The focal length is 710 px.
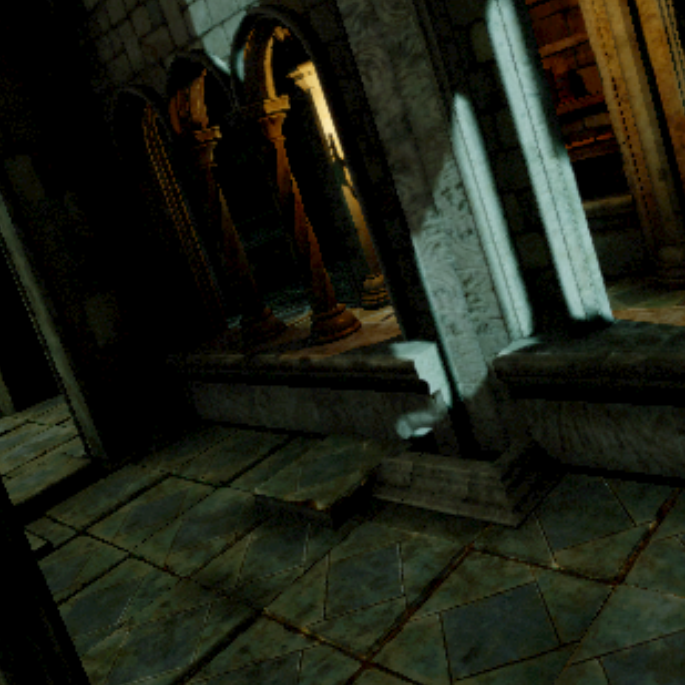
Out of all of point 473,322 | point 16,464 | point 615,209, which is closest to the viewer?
point 473,322

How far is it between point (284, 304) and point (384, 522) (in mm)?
7588

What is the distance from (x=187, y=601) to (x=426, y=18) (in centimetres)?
346

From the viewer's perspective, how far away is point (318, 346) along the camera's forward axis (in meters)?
5.39

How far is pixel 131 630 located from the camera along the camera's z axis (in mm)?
4146

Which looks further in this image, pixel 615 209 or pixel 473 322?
pixel 615 209

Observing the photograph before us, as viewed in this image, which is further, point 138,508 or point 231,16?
point 138,508

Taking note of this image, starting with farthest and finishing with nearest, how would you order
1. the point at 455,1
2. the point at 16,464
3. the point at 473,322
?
the point at 16,464 > the point at 473,322 > the point at 455,1

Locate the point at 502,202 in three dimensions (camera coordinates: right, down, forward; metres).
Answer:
(0.90, -0.79, 3.86)

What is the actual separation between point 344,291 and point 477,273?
7.07m

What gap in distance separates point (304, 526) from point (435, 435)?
39.6 inches

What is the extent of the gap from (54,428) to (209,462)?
344cm

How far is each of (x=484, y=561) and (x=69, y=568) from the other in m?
3.04

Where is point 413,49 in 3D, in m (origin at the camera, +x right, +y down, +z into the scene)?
(0.40, -1.62, 3.70)

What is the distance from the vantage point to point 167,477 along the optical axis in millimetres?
6161

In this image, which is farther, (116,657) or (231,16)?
(231,16)

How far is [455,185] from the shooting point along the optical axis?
3901mm

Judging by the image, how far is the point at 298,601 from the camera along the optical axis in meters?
3.84

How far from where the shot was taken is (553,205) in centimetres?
360

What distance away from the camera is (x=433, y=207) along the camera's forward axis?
4096mm

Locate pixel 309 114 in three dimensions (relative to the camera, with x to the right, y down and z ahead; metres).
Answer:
(-0.41, -3.01, 8.99)

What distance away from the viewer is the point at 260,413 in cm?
629

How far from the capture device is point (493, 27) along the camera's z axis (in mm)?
3328
